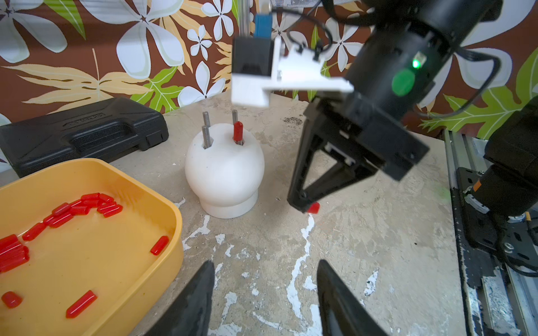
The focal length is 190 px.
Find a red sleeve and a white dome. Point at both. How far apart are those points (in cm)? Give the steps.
Red sleeve: at (238, 131), depth ~ 23.9 cm
White dome: at (224, 171), depth ~ 24.1 cm
Gap across the image ~ 5.1 cm
Depth gap = 24.1 - 23.9 = 0.2 cm
Straight-line distance = sqrt(gap across the image**2 + depth gap**2) = sqrt(5.1**2 + 0.2**2) = 5.1 cm
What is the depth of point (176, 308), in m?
0.07
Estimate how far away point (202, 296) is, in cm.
7.8
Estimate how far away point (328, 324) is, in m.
0.08
